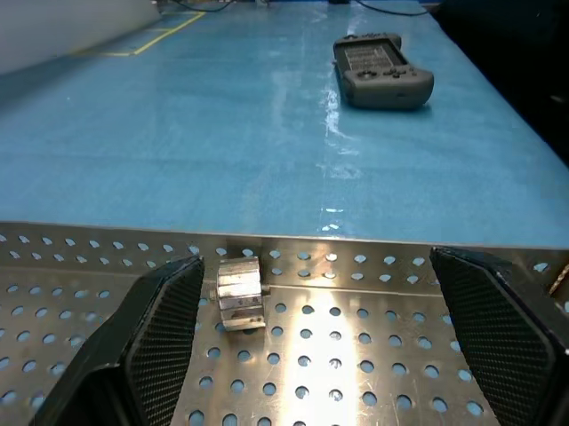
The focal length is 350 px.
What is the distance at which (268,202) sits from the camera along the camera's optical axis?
0.873 feet

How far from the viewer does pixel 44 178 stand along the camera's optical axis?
0.981 feet

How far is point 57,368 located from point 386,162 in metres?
0.272

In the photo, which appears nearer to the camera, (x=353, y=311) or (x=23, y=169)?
(x=353, y=311)

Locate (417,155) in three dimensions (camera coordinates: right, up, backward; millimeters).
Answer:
(118, 56, -316)

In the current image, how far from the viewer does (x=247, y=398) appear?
0.516ft

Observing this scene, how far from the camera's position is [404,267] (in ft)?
0.607

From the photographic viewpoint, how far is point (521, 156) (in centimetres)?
31.4

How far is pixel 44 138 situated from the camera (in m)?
0.364

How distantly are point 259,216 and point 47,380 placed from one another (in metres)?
0.152

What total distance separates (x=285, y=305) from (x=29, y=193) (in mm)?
238

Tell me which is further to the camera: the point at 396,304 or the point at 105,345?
the point at 396,304

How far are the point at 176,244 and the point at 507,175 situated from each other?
0.880 feet

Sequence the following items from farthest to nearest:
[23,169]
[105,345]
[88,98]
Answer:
[88,98] > [23,169] > [105,345]

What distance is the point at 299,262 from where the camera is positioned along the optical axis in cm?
19.2

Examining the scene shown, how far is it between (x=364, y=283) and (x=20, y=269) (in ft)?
0.707

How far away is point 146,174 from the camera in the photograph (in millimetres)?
301

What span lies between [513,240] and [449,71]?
0.355 metres

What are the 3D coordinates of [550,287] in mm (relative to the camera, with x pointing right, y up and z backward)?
(132, -35, -174)

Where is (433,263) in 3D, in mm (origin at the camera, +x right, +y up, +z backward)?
(45, -14, -108)

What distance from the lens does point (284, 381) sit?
163 millimetres

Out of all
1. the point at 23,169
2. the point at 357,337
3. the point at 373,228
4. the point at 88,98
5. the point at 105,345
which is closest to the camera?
the point at 105,345

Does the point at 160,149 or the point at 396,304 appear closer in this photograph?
the point at 396,304
